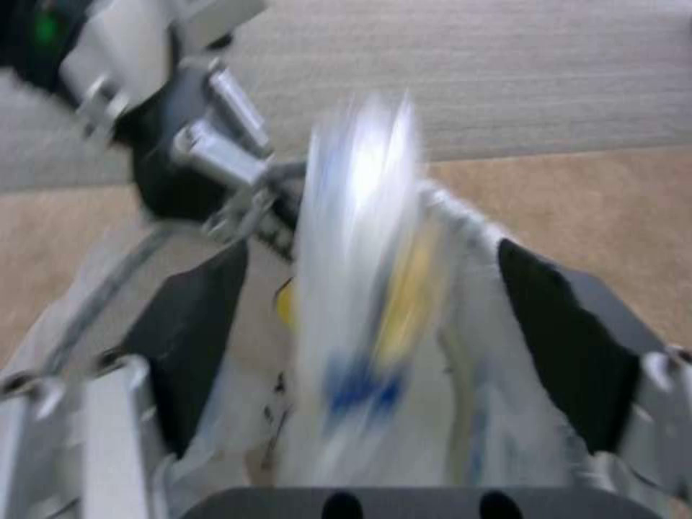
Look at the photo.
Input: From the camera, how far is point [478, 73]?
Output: That's 97.5 cm.
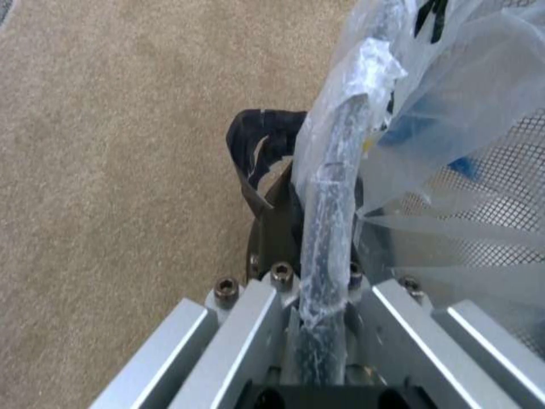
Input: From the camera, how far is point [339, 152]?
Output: That's 9.1 cm.
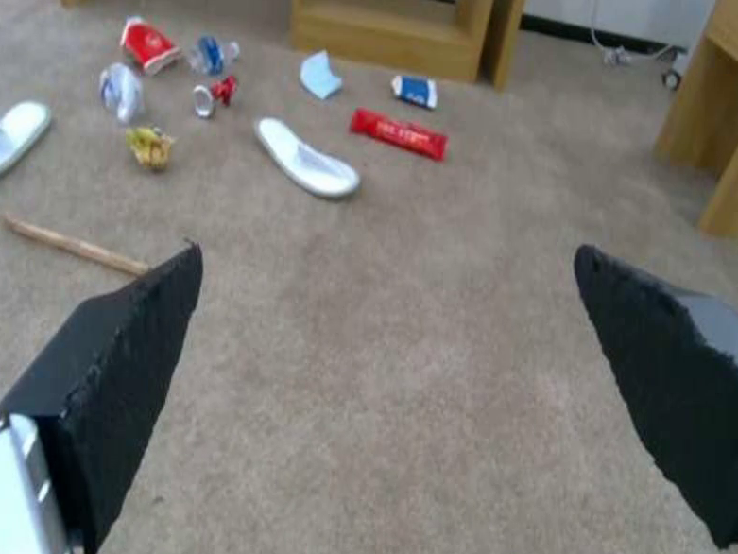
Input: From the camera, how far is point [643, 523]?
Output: That's 56.2 cm.
